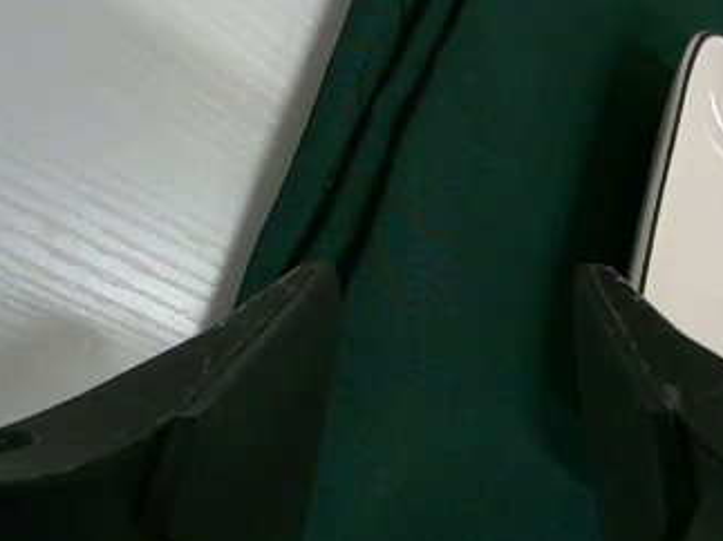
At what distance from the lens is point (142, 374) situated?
0.10 m

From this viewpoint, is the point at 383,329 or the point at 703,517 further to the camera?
the point at 383,329

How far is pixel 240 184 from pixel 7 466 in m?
0.14

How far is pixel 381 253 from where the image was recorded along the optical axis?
0.22m

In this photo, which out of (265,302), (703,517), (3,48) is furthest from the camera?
(3,48)

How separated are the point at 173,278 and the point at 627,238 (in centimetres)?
15.7

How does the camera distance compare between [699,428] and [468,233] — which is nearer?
[699,428]

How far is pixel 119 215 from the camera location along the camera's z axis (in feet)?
0.64

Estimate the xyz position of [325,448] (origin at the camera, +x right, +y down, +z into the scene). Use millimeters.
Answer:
(-7, 39, 201)

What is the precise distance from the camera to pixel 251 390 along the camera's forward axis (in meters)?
0.10

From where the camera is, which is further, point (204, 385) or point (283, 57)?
point (283, 57)

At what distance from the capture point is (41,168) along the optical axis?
18.5 centimetres

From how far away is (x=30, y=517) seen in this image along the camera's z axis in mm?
58

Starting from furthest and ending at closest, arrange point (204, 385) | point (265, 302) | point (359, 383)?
point (359, 383) > point (265, 302) > point (204, 385)

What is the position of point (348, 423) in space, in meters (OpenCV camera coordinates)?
(-0.002, 0.035, 0.207)

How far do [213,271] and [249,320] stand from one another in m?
0.09

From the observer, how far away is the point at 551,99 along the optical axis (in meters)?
0.27

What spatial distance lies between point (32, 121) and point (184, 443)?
12.2 centimetres

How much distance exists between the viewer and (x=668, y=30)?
312 mm

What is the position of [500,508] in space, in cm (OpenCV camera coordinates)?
(3.8, 6.4, 23.9)

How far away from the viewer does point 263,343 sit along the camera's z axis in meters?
0.11

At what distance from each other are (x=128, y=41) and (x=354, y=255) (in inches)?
2.76

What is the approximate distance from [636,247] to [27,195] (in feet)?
0.53
